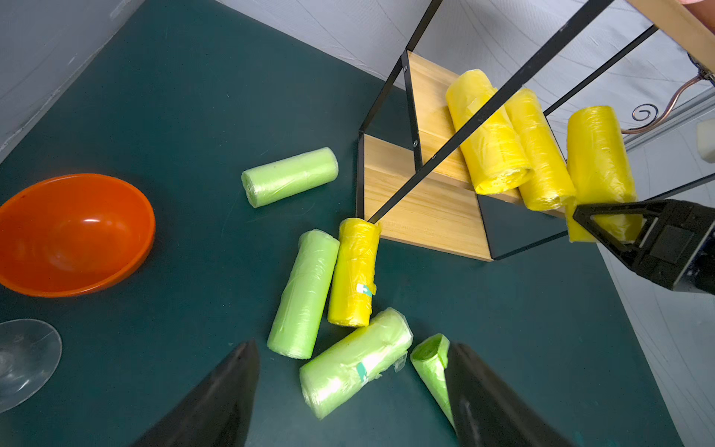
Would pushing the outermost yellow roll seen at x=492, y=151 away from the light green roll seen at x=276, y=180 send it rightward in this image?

yes

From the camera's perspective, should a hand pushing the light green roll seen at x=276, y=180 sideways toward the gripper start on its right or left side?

left

